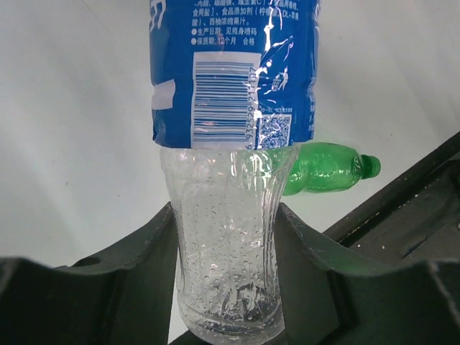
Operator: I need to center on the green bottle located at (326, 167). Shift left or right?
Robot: right
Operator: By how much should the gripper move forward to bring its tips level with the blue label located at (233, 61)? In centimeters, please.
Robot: 0.6
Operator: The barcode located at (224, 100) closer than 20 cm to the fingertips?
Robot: yes
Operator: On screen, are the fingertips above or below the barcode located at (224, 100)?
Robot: below
